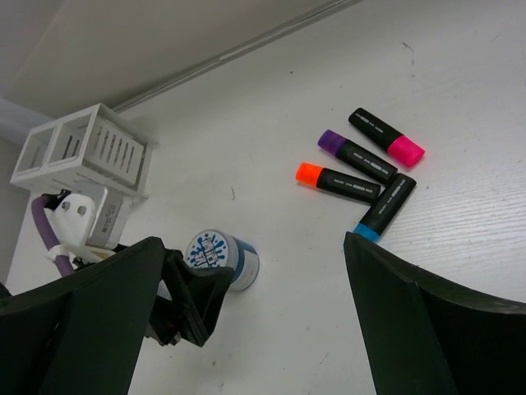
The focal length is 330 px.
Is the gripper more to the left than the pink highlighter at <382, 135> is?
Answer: Yep.
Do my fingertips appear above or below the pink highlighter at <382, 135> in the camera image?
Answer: Below.
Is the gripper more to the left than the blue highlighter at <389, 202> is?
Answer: Yep.
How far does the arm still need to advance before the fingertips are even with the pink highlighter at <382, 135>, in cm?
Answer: 22.3 centimeters.
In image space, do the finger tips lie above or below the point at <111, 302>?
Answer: Above.
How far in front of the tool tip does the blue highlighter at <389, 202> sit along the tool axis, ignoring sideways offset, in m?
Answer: 0.143 meters.
